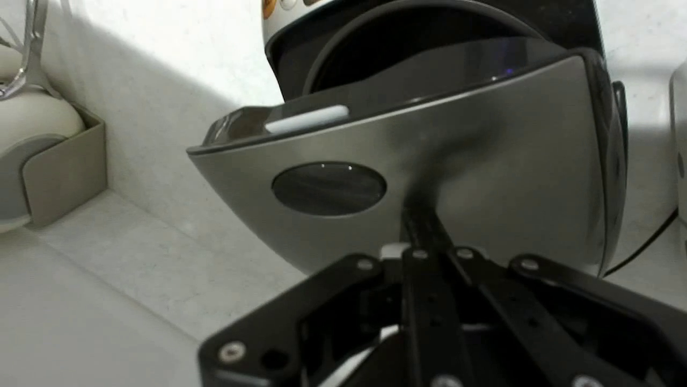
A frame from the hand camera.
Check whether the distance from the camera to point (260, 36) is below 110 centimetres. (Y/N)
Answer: Y
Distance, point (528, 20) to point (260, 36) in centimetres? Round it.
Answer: 35 centimetres
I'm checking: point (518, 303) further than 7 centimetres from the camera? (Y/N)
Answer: Y
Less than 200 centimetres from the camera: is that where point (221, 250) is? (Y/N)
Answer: Y
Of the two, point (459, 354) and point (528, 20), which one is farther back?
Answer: point (528, 20)
